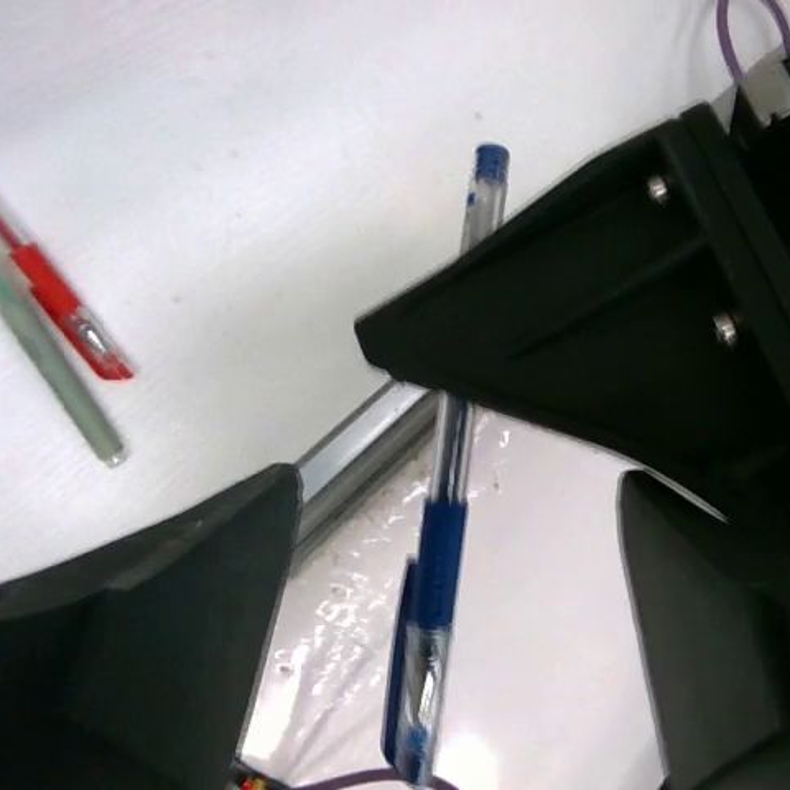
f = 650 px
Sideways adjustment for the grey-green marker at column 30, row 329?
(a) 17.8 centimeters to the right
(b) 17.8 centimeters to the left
(b)
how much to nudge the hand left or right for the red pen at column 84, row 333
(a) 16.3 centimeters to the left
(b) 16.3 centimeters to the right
(a)
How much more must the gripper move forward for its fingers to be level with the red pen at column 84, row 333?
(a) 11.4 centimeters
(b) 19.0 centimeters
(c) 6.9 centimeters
(a)
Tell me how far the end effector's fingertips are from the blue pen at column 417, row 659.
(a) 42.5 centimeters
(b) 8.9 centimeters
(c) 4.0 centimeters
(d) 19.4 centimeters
(c)
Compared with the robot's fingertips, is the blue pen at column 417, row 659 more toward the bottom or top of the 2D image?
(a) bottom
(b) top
(a)
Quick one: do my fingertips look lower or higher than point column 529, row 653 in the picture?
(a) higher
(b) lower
(a)
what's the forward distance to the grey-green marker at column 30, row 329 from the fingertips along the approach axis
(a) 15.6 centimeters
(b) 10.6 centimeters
(b)
